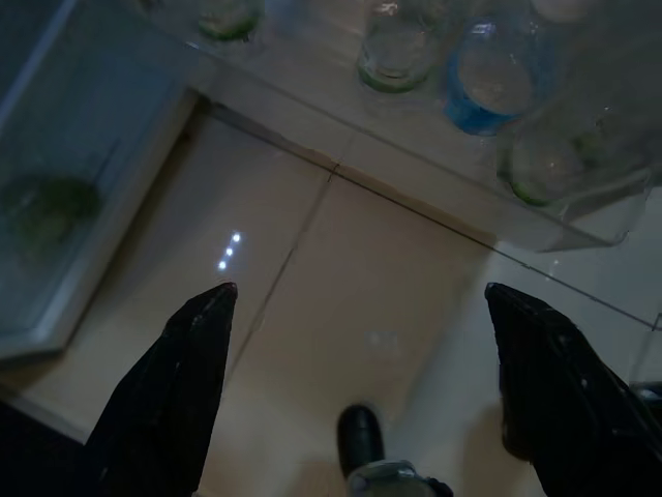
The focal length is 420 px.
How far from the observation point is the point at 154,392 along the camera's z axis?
7.1 cm

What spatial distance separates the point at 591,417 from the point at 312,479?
672 mm

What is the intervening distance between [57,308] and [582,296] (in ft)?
2.604

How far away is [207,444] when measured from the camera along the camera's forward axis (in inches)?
3.51

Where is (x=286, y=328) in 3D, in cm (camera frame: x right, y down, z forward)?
(-7.3, 12.9, 67.0)

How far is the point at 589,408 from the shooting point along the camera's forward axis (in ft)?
0.226

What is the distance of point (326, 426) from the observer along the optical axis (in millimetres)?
656

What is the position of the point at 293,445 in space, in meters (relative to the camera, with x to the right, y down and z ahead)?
(-0.060, 0.311, 0.651)

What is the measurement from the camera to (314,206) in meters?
0.692

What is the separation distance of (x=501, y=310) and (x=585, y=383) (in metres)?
0.032

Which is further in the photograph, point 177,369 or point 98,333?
point 98,333

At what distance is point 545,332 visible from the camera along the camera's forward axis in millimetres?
82

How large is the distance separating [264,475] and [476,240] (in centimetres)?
50.6

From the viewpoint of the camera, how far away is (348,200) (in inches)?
27.16

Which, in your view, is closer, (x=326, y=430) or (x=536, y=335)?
(x=536, y=335)

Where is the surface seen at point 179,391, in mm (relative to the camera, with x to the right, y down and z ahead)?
(-28, 26, 75)

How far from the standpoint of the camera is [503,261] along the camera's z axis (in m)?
0.674

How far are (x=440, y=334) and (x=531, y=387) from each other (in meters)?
0.606

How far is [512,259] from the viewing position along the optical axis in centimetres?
67.3

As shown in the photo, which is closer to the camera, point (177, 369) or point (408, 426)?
point (177, 369)
